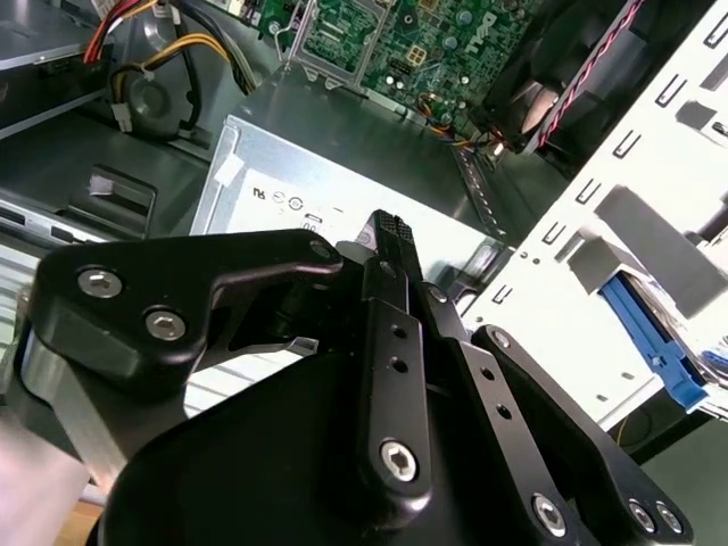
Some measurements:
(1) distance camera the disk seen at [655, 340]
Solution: approx. 0.306 m
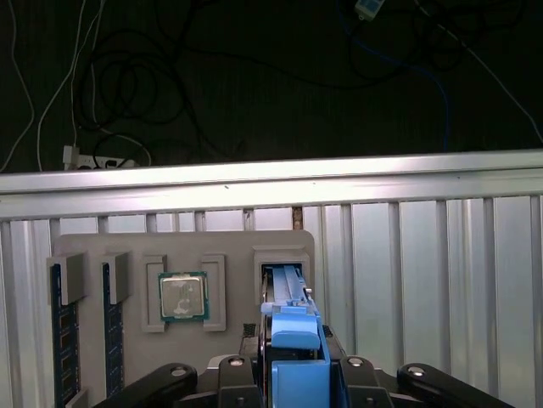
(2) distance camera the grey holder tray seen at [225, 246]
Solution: approx. 0.267 m
